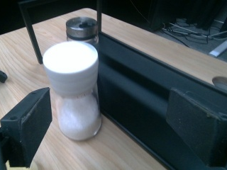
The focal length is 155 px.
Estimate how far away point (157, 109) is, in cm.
24.1
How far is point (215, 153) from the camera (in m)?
0.07
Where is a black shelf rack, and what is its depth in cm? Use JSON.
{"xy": [157, 92], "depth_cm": 26.8}
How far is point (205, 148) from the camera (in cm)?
6.8
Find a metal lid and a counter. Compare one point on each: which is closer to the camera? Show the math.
Metal lid: pixel (82, 28), depth ≈ 22.7 cm
Counter: pixel (14, 60), depth ≈ 35.7 cm
Compare the depths: 22.7 < 35.7
Answer: metal lid
